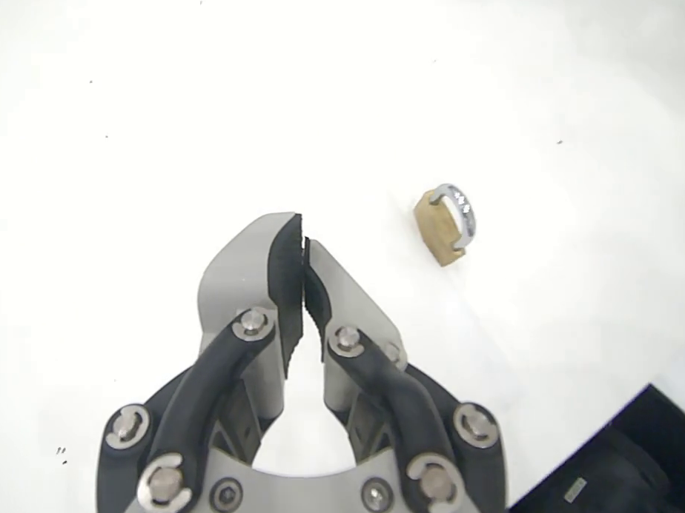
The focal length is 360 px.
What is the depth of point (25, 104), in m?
0.287
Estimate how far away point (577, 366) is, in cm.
22.1
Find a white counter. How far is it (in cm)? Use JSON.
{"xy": [237, 36], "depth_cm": 29.2}
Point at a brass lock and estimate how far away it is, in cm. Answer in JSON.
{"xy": [439, 232], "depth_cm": 21.5}
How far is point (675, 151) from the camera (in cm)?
25.4
